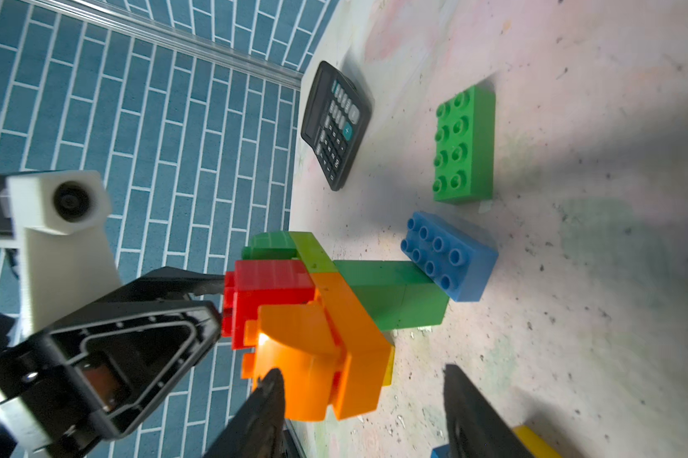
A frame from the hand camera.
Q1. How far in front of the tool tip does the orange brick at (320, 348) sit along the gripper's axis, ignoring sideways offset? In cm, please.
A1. 1.1 centimeters

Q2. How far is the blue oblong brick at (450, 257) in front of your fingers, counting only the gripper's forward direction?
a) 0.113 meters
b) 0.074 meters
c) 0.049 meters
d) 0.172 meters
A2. b)

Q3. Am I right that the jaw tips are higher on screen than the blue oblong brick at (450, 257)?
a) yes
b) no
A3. b)

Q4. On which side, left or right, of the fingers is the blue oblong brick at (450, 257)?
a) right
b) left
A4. a)

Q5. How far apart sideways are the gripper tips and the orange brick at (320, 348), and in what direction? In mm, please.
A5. Left 14 millimeters

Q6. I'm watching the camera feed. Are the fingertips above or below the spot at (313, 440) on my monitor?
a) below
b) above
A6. b)

